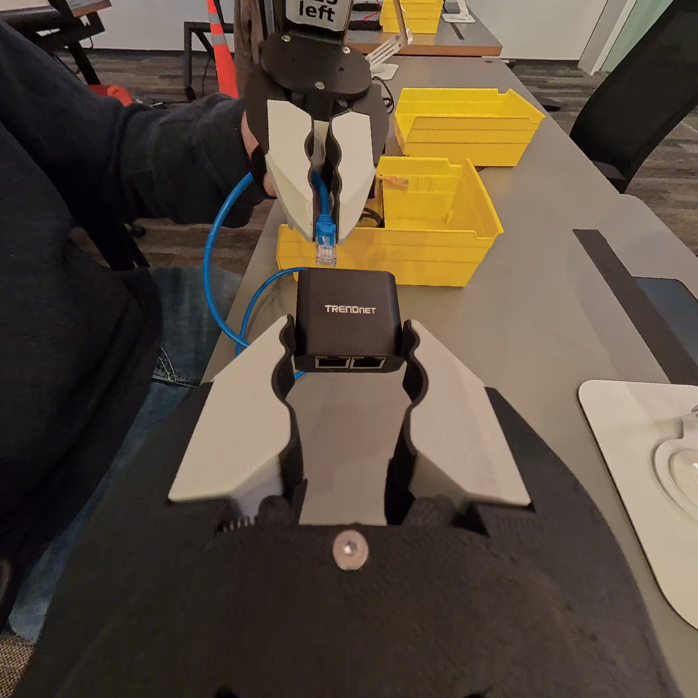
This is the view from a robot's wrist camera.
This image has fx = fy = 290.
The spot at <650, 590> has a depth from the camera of 0.245 metres.
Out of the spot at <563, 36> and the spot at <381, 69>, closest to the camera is the spot at <381, 69>.
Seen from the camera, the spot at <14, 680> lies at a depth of 0.515 metres.
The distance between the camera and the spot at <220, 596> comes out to 0.044 metres.
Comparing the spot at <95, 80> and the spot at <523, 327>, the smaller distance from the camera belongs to the spot at <523, 327>.
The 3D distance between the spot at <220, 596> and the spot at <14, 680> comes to 0.918 metres.
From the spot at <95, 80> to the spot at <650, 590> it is 3.687 metres.
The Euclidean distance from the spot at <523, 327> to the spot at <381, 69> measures 1.362 metres.
